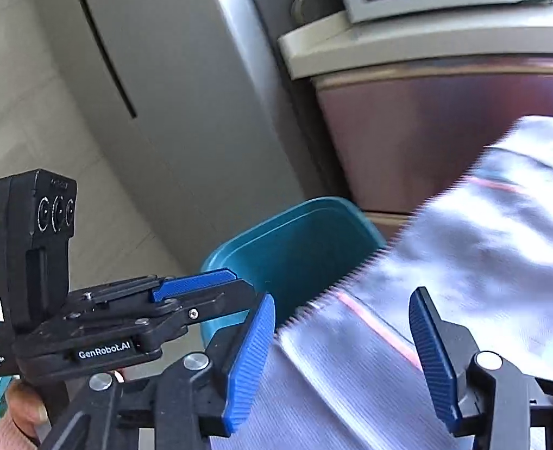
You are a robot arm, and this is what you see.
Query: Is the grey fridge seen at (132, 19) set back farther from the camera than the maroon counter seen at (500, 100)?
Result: yes
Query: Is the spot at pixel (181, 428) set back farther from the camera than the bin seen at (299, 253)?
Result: no
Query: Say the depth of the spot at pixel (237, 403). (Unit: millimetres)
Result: approx. 73 millimetres
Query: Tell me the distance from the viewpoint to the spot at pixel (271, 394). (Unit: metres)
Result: approx. 0.179 metres
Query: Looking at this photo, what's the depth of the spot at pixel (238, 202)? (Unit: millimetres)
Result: approx. 823 millimetres
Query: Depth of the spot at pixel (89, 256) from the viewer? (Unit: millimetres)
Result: approx. 1245 millimetres
